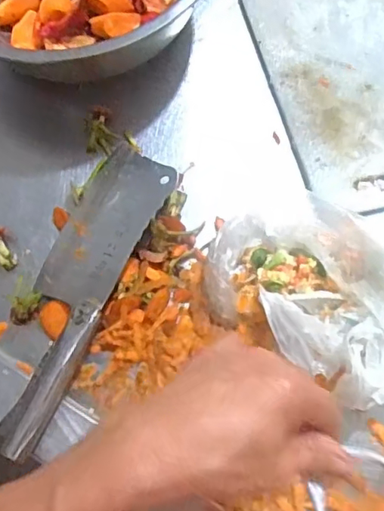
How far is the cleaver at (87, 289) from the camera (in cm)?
52.2
